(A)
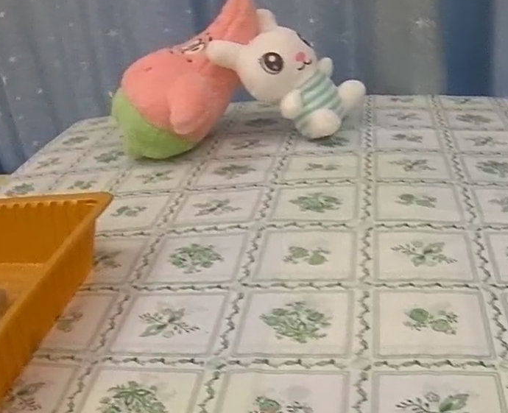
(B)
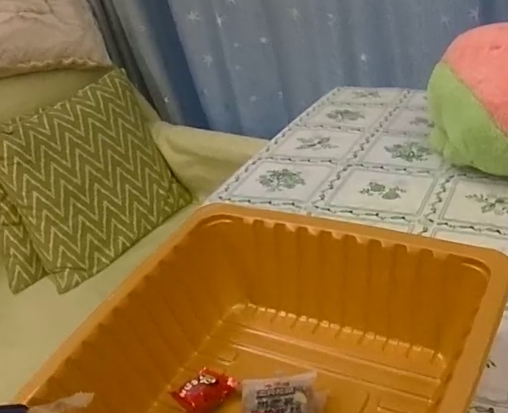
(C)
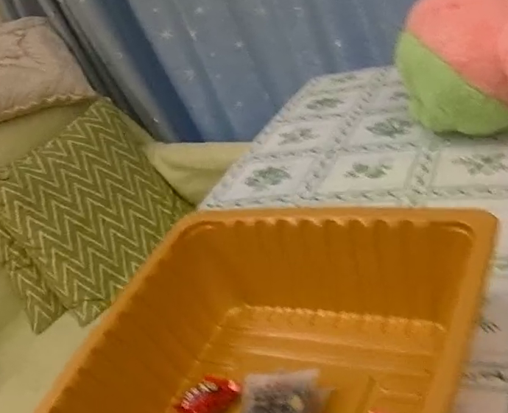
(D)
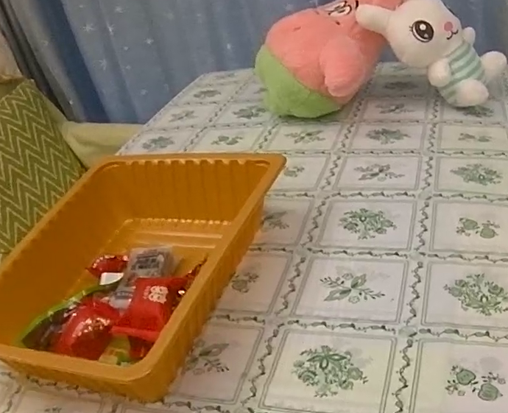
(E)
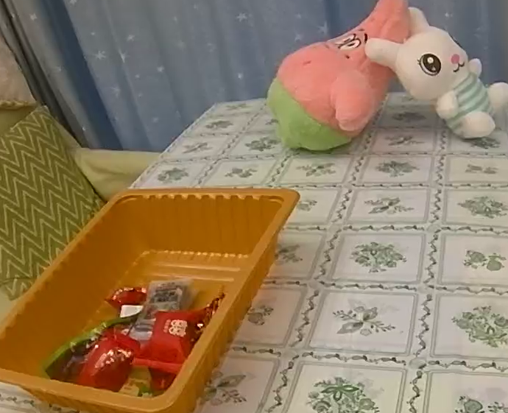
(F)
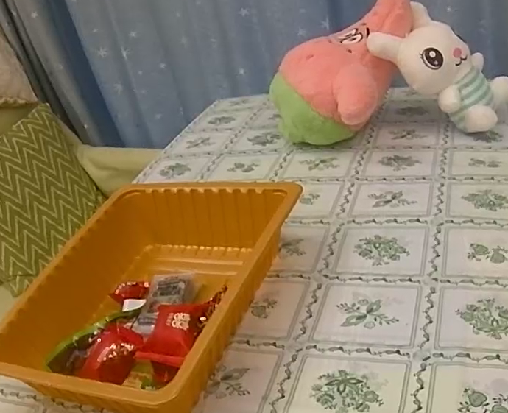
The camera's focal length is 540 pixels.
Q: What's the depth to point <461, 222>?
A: 52.6 cm
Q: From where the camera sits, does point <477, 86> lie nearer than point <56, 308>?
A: no
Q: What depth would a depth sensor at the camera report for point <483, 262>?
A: 47.1 cm
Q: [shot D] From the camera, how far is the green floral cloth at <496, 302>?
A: 39.1 cm
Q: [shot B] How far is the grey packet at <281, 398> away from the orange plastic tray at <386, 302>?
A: 9.4 cm
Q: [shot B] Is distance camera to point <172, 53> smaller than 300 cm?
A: yes
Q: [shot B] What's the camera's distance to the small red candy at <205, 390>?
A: 30.7 cm
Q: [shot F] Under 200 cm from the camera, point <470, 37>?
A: yes
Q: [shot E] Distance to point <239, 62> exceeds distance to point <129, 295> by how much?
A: 68.2 cm
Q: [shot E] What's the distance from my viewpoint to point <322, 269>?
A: 52.5 cm
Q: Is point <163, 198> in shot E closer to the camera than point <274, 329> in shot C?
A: no
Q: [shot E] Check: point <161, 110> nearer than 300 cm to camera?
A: yes
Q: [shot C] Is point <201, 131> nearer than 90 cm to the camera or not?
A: no
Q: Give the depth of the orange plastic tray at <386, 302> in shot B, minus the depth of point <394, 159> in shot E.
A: -35.6 cm
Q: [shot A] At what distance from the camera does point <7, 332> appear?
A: 36.3 cm
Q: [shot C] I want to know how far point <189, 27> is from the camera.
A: 121.4 cm
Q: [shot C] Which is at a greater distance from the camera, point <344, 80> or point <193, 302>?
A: point <344, 80>
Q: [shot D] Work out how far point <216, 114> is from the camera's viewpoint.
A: 80.0 cm
